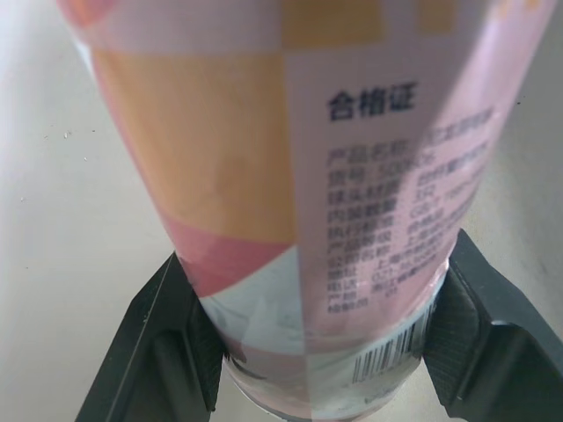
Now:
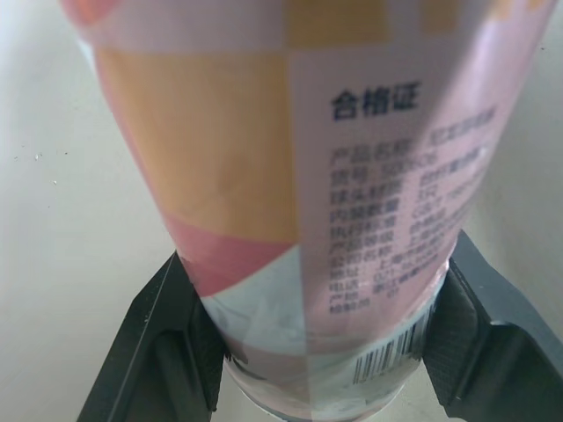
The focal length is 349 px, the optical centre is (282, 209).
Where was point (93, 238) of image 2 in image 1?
[111, 226]
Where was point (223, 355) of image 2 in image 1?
on the gripper
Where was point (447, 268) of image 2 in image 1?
on the gripper
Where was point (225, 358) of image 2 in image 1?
on the gripper
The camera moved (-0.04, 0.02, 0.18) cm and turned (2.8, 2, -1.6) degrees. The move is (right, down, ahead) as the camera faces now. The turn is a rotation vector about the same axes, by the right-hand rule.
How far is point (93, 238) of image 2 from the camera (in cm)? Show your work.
In image 1: (111, 226)
Lens distortion: small
With the camera's turn undone = (111, 226) rotated by (-2.8, -2, 1.6) degrees = (94, 239)
Shift in x = 94 - 93 = 1 px, too small to triangulate
Depth ~ 12.4 cm
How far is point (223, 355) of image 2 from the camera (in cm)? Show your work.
In image 1: it moves with the camera, so can't triangulate
Depth ~ 7.1 cm
